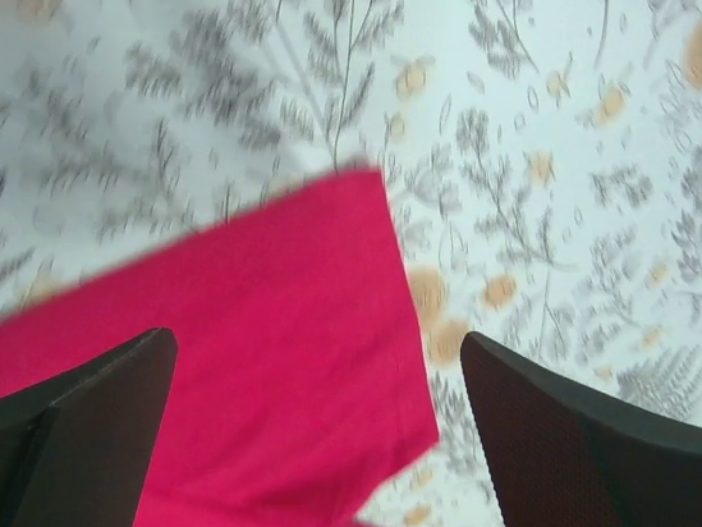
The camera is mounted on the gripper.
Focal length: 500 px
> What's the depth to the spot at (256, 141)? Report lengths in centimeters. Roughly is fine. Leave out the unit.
18
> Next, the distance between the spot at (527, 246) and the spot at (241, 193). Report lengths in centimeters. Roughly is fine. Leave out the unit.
16
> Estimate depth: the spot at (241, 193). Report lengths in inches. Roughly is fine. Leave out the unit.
7
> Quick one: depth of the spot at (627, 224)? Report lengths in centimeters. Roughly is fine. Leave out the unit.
30
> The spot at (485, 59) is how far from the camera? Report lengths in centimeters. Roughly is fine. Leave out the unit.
21
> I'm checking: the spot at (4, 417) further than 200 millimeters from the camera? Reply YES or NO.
NO
